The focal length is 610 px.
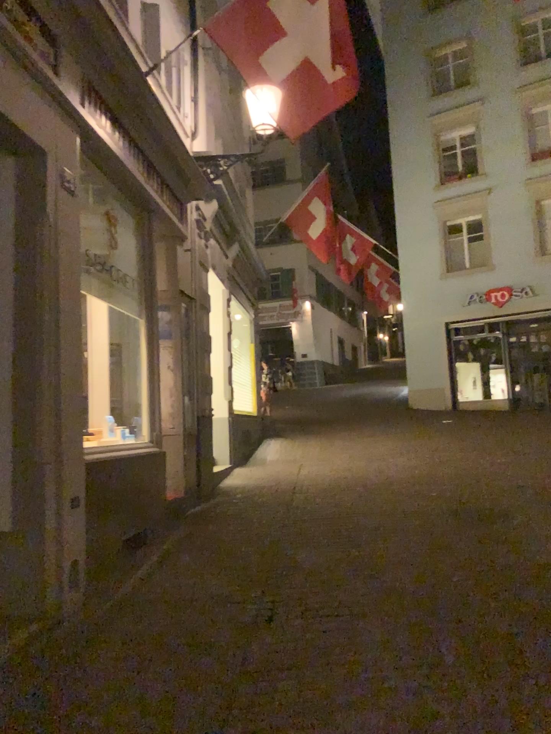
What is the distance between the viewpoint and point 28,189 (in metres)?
4.07

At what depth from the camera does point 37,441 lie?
12.8ft

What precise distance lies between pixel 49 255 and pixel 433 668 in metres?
3.35

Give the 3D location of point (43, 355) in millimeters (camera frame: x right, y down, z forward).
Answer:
(-1505, -23, 3975)

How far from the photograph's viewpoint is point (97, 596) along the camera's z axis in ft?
13.6

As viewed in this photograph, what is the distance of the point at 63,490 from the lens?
154 inches

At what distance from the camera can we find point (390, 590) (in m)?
4.08

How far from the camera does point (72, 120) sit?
4309 mm

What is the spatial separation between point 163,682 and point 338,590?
1.48 metres

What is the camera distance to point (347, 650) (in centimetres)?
330

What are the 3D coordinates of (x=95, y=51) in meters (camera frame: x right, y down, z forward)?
(-1.32, -2.25, 4.47)

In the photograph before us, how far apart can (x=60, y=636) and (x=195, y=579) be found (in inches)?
45.6

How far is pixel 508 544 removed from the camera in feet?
16.0

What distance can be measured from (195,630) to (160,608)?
16.9 inches

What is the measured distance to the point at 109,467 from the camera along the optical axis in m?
4.73

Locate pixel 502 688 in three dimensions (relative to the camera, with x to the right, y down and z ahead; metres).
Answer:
(1.07, 1.55, 2.87)
